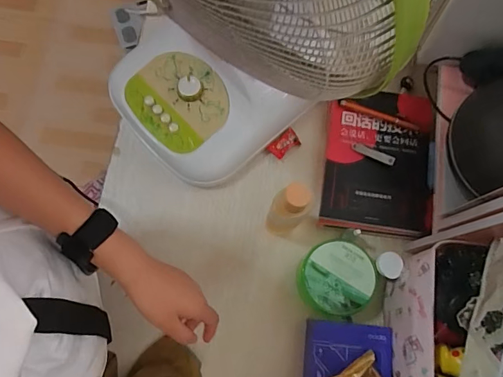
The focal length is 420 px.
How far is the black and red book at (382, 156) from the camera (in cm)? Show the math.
Endpoints: (380, 92), (380, 233)
Real span ≈ 20.3 cm
Span in pixels = 233 - 92 = 141 px
Depth = focal length × real span / span in pixels = 420 × 20.3 / 141 = 60.5 cm
